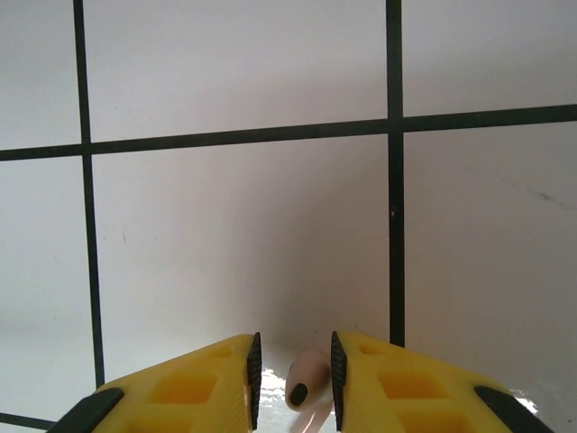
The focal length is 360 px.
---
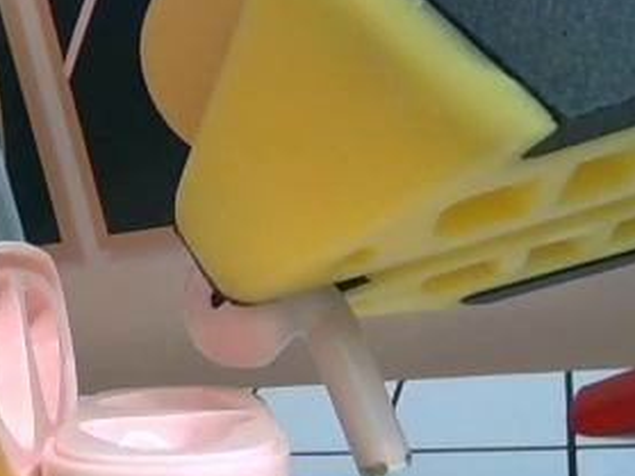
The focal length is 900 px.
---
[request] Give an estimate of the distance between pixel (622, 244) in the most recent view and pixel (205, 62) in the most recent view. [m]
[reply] 0.545 m
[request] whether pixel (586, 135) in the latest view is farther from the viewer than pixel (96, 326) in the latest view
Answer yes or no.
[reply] no
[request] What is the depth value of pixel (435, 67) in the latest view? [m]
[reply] 0.081 m
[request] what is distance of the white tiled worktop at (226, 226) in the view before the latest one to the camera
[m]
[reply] 0.108 m
